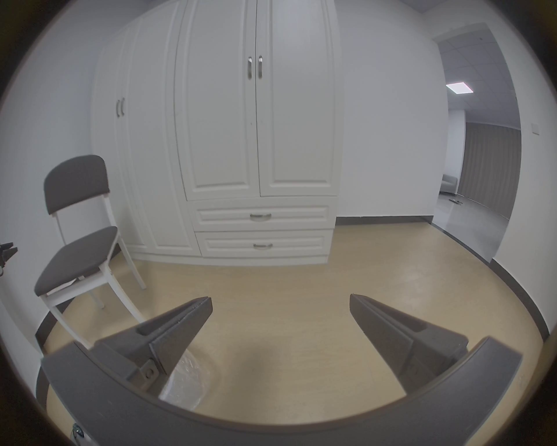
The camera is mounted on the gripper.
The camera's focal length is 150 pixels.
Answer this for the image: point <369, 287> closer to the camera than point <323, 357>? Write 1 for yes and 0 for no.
0

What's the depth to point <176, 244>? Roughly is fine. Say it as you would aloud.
Eighty-four centimetres

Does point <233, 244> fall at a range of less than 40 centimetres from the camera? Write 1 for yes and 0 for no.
0

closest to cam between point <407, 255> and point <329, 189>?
Point <329, 189>

